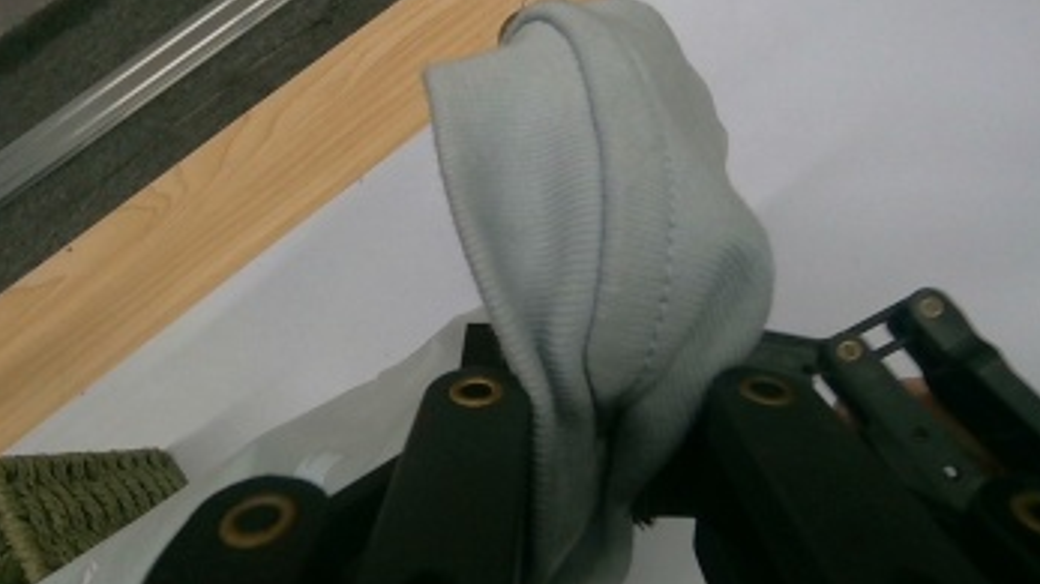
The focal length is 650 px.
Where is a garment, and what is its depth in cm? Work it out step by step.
Position in the image: (615, 244)
Edges: (493, 320), (772, 263)
Size in the image = sqrt((772 - 493)^2 + (320 - 263)^2) = 285 px
Physical size: about 3.6 cm
Distance from the camera = focal length * physical size / size in the image = 650 * 3.6 / 285 = 8.2 cm
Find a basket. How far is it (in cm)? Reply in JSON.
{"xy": [28, 510], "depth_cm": 24.8}
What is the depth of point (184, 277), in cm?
40.3
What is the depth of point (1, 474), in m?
0.247
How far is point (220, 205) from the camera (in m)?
0.413
